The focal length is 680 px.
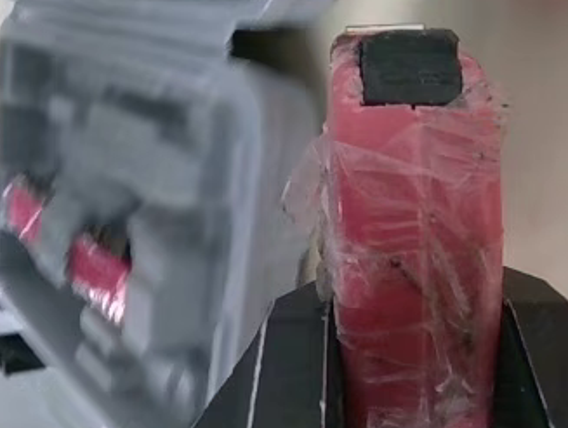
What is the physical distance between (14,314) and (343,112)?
25.2cm

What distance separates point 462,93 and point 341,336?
2.9 cm

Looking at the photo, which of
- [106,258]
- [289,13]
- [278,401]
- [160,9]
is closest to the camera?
[278,401]

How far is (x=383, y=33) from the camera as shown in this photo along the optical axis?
0.264 feet

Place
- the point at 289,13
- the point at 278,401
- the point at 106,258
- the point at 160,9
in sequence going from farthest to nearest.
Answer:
the point at 106,258 → the point at 160,9 → the point at 289,13 → the point at 278,401

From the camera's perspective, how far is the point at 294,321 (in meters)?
0.074

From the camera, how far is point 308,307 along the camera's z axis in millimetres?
76

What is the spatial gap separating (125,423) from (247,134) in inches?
4.34

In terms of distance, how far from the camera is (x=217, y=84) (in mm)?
153

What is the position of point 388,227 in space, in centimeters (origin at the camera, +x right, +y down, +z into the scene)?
(1.0, 0.1, 6.7)

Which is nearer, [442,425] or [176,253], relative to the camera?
[442,425]

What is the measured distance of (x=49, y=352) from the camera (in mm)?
253

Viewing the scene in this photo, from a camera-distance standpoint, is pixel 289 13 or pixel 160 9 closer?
pixel 289 13

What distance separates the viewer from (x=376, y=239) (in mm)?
67

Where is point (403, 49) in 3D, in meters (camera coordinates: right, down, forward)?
(0.014, -0.019, 0.078)

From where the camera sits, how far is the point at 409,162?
6.8cm

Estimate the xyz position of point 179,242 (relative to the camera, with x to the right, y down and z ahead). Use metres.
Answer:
(-0.028, 0.008, 0.186)

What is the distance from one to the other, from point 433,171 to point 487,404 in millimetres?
25

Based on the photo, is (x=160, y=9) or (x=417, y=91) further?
(x=160, y=9)

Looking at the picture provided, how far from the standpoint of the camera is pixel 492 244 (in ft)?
0.219

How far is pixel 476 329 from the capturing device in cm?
6.7

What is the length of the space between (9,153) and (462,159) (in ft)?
0.859

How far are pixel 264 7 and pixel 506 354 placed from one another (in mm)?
96
